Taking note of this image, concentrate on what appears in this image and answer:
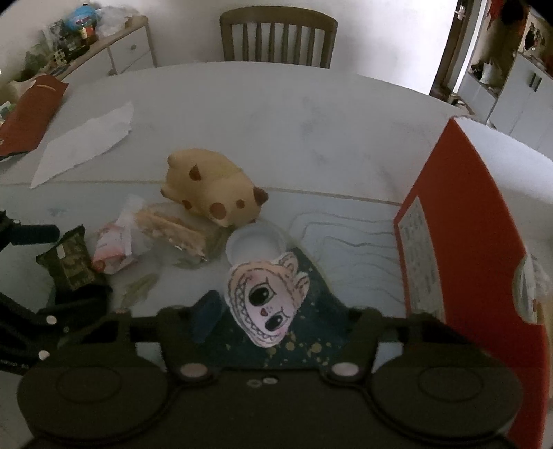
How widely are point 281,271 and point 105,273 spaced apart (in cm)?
13.8

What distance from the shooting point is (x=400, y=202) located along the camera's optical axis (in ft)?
0.71

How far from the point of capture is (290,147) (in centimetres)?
25.0

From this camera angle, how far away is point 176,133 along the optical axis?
264mm

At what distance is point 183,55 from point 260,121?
1006mm

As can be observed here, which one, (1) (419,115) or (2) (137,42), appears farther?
(2) (137,42)

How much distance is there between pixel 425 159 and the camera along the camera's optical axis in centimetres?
25.3

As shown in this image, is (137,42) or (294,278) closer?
(294,278)

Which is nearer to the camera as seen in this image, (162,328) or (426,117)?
(162,328)

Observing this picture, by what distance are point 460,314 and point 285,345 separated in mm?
107

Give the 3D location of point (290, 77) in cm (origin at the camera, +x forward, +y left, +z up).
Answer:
(34.2, -2.9, 24.3)

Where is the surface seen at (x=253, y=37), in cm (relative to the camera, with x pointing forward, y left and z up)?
(82.4, 7.4, 81.4)

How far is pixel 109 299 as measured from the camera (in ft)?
0.54

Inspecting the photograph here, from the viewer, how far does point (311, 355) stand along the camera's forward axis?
0.15m

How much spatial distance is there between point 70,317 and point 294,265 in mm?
169

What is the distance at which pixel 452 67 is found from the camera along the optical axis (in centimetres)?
183.0

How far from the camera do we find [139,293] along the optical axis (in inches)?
6.63

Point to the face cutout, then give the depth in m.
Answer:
(268,304), 0.136 m
